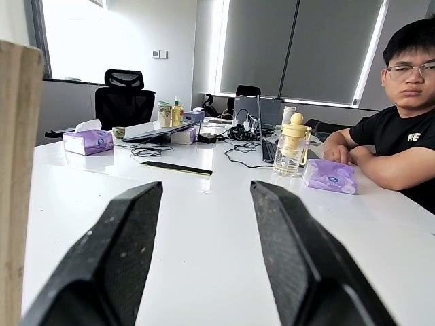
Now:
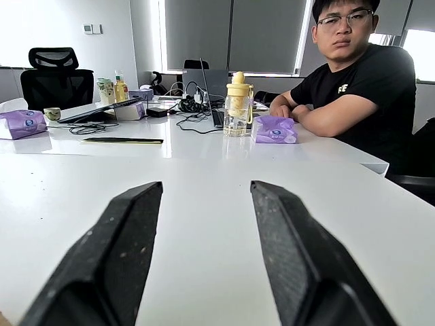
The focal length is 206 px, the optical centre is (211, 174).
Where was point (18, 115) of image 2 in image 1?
[93, 134]
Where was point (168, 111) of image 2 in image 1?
[217, 137]
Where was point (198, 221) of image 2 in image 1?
[246, 283]
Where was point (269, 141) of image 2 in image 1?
[323, 188]
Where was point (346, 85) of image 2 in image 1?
[418, 135]
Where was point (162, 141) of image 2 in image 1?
[210, 173]
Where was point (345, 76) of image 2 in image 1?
[417, 124]
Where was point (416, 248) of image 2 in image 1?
out of view
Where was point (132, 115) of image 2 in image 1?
[185, 139]
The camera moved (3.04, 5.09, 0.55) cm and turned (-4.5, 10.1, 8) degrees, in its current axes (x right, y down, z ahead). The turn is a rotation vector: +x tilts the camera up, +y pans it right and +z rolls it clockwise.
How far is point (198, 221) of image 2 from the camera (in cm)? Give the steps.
Match in image 1: (246, 283)
Lens distortion: small
Without the rotation = (246, 283) rotated by (4.5, -10.1, -8) degrees = (222, 258)
Disparity in y = 258 - 221 = 37 px
Pixels from centre = 258 - 174 = 84 px
Depth = (focal length * move down - pixels from centre * move ahead) / disparity = (206 * 5.09 - 84 * 0.55) / 37 = (1048.54 - 46.2) / 37 = 1002.34 / 37 = 27.1 cm
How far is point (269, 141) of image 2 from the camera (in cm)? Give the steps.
Match in image 1: (323, 188)
Lens distortion: small
Without the rotation = (323, 188) rotated by (4.5, -10.1, -8) degrees = (279, 159)
Disparity in y = 159 - 141 = 18 px
Pixels from centre = 159 - 174 = -15 px
Depth = (focal length * move down - pixels from centre * move ahead) / disparity = (206 * 5.09 - (-15) * 0.55) / 18 = (1048.54 - (-8.25)) / 18 = 1056.79 / 18 = 58.7 cm
